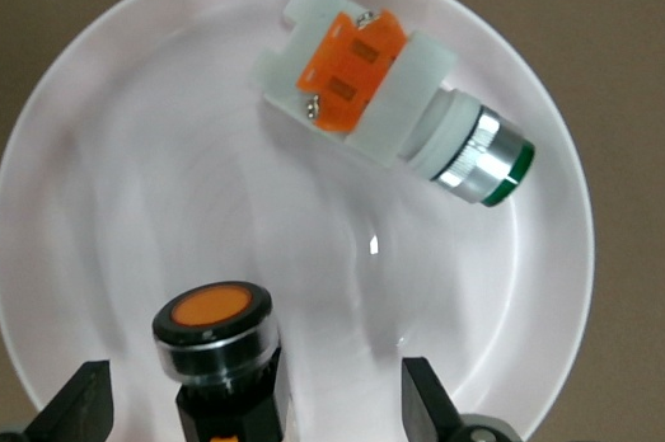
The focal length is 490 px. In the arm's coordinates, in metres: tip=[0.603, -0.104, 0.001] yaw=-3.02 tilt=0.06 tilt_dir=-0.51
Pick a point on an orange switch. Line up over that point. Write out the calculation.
Orange switch: pixel (218, 371)
Spot straight below the gripper: (256, 367)
Gap right in the picture ≈ -0.006 m
Gap up in the picture ≈ 0.015 m
Picture right, in the arm's axes = (cos(yaw), sin(yaw)) = (cos(-3.02), sin(-3.02)) = (-0.993, -0.121)
Picture up, in the arm's axes = (-sin(yaw), cos(yaw)) = (0.121, -0.993)
Move = gap right * picture right + gap up * picture up = -0.006 * (-0.993, -0.121) + 0.015 * (0.121, -0.993) = (0.008, -0.014) m
Goal = tip + move = (0.603, -0.104) + (0.008, -0.014) = (0.611, -0.118) m
Length of the move = sqrt(0.008^2 + (-0.014)^2) = 0.016 m
Lined up before the move (within 0.02 m)? 0.016 < 0.02, so yes
